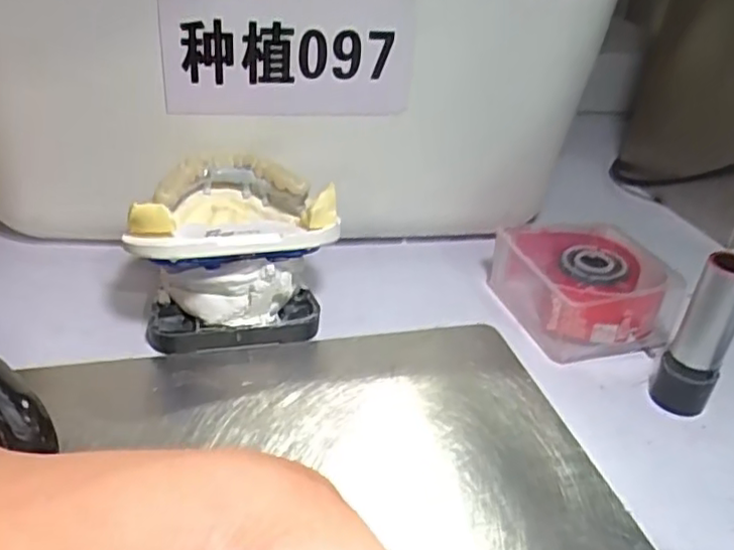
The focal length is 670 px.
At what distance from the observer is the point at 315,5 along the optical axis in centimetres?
25.3

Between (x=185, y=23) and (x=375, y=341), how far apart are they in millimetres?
143

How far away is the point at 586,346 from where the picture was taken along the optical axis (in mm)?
273

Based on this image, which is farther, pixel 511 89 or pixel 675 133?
pixel 675 133

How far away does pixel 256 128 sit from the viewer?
0.29 m

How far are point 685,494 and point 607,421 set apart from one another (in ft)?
0.11

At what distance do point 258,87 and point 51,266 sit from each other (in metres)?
0.13

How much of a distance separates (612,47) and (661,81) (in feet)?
0.27

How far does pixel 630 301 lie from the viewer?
0.27 metres

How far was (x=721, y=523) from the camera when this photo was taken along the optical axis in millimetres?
210

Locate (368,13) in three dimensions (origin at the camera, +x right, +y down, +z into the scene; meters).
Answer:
(0.000, -0.099, 0.255)

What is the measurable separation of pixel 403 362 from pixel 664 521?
100mm

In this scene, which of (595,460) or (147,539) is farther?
(595,460)

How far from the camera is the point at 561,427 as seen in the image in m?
0.24

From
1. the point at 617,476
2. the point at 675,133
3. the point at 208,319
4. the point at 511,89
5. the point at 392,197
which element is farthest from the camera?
the point at 675,133

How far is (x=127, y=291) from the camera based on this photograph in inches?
11.37

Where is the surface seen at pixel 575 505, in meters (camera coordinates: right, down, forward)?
(0.063, 0.070, 0.210)

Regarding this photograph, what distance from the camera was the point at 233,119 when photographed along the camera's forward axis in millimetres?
287

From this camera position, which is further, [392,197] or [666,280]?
[392,197]

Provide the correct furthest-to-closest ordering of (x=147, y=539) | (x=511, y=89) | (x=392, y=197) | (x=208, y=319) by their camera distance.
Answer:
(x=392, y=197)
(x=511, y=89)
(x=208, y=319)
(x=147, y=539)

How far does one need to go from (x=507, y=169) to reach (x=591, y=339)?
0.305 ft

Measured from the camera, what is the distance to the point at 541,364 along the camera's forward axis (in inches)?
10.56

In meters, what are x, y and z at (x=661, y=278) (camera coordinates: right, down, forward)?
(0.114, 0.001, 0.268)
